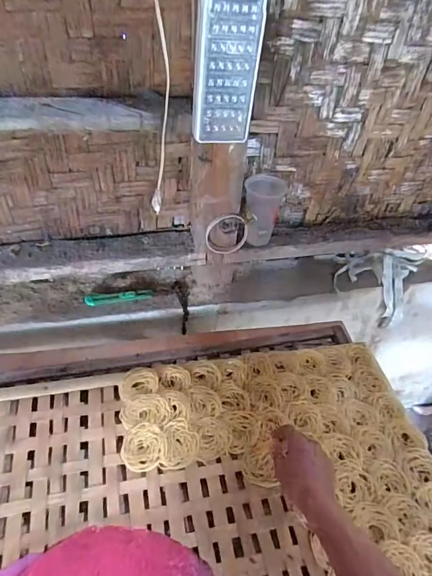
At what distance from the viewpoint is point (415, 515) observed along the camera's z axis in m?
0.601

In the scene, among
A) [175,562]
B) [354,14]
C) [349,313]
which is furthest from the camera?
[349,313]

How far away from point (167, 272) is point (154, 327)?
146 mm

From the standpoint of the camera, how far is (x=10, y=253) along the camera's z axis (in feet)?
2.607

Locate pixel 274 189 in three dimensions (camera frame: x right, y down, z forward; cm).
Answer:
(11.8, -20.0, 81.3)

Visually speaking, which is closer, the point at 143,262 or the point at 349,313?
the point at 143,262

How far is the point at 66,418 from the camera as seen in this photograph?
2.223 feet

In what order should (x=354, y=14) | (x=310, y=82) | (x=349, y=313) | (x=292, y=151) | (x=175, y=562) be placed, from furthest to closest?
(x=349, y=313) > (x=292, y=151) > (x=310, y=82) > (x=354, y=14) > (x=175, y=562)

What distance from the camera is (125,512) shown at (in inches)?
23.22

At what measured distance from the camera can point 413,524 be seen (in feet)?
1.943

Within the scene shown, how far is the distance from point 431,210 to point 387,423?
56.0cm

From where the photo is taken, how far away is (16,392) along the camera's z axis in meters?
0.705

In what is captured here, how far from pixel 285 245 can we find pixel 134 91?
0.440 meters

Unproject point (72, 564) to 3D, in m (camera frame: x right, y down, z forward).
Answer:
(-0.192, 0.370, 0.537)

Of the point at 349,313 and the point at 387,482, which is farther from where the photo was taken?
the point at 349,313

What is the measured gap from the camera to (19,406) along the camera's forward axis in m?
0.686

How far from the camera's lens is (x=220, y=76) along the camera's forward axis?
1.791 feet

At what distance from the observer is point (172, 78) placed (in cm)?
64.1

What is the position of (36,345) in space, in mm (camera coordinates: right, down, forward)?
(-362, 116, 810)

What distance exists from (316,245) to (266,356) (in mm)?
296

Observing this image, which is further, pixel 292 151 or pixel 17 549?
pixel 292 151

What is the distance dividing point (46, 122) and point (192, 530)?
2.071 ft

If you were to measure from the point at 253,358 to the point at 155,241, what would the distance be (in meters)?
0.324
